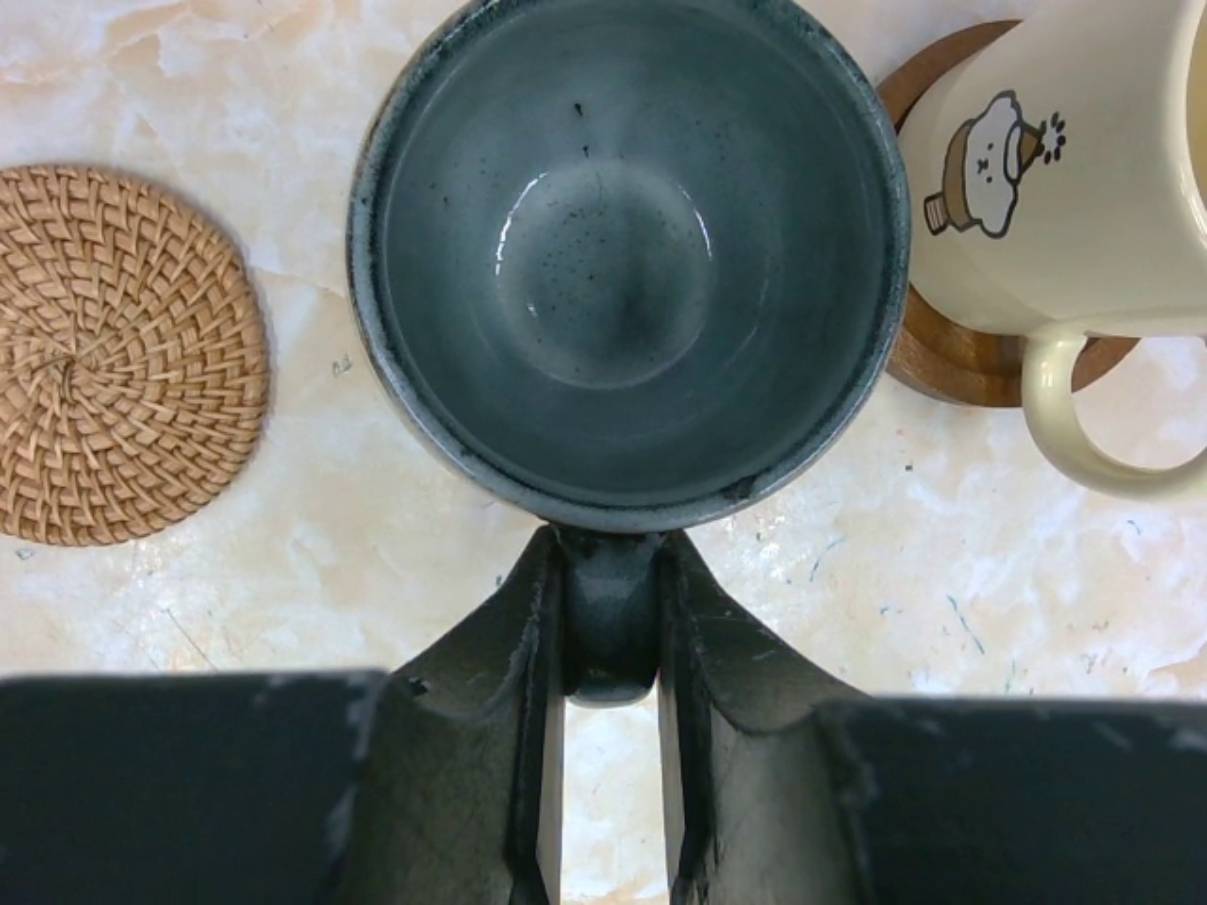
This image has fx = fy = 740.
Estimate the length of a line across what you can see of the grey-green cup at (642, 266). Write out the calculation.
Actual size ≈ 8.0 cm
Opposite edges: (349, 266), (906, 266)
Apparent size = 906 - 349 = 557 px
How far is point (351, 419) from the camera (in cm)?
20.7
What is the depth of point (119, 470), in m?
0.197
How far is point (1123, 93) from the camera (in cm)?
12.5
